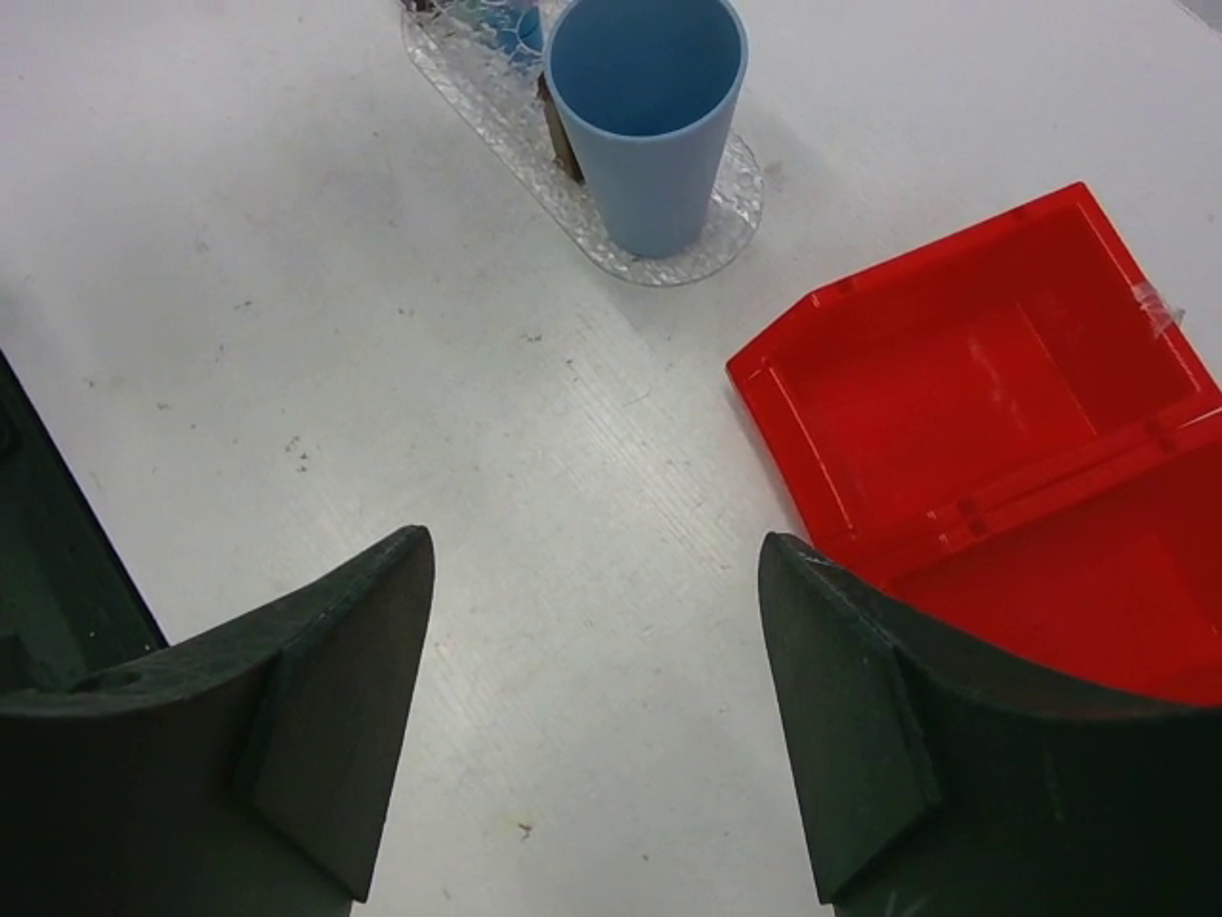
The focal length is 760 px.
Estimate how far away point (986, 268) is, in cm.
36.8
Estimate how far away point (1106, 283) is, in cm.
34.3
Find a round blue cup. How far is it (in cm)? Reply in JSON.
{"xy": [642, 71], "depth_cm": 37.5}
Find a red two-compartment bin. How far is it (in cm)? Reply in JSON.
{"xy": [986, 411], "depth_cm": 40.3}
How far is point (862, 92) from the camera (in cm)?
45.5
